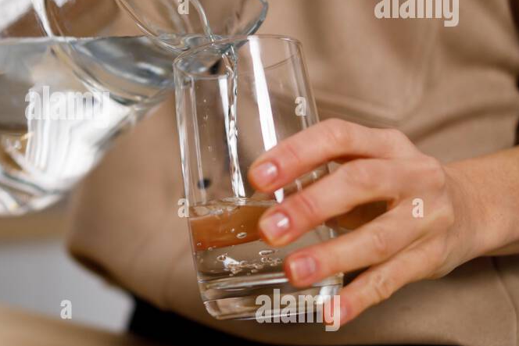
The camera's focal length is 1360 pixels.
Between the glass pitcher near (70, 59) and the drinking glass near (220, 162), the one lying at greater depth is the glass pitcher.
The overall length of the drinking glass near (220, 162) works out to 4.9 inches.
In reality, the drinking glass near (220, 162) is 2.5 inches wide.
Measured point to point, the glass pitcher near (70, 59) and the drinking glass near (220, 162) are 5.2 inches apart.
